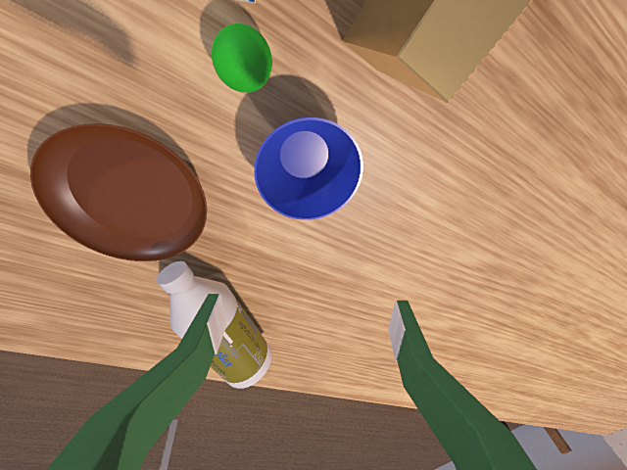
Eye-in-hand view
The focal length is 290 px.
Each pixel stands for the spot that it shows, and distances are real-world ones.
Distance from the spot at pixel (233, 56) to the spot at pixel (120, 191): 16 cm
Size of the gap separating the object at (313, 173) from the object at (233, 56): 3 cm
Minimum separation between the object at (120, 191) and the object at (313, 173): 5 cm
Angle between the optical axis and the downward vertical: 37°
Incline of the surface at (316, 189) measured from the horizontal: 58°
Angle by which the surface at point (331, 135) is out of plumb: 31°
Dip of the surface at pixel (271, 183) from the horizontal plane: 63°
